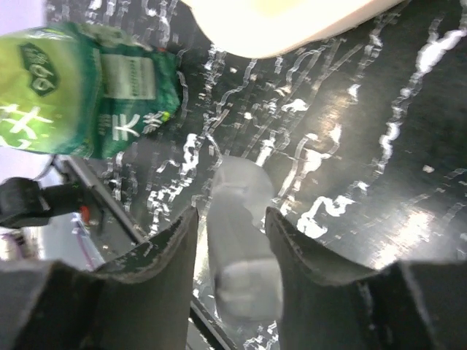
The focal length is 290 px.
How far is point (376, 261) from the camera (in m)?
0.219
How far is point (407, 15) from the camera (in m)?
0.182
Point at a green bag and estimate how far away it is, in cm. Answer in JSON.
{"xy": [85, 89], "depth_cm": 26.9}
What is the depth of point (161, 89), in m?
0.328
